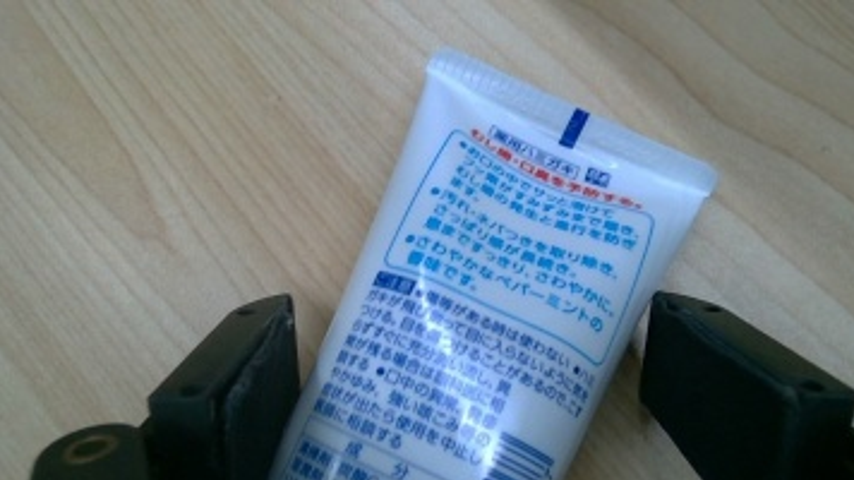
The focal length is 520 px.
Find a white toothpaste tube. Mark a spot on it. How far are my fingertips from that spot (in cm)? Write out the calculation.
Where the fingertips would meet: pixel (467, 327), depth ≈ 11.2 cm
White toothpaste tube: pixel (538, 210), depth ≈ 9.6 cm
Forward = object depth - fingertip depth = 9.6 - 11.2 = -1.6 cm
Right of the fingertips ≈ 1.2 cm
Down from the fingertips ≈ -2.3 cm
Distance = sqrt(forward^2 + right^2 + down^2) = sqrt((-1.6)^2 + 1.2^2 + (-2.3)^2) = 3.0 cm
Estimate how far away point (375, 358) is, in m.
0.089
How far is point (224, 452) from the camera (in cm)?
6.3
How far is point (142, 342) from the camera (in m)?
0.107
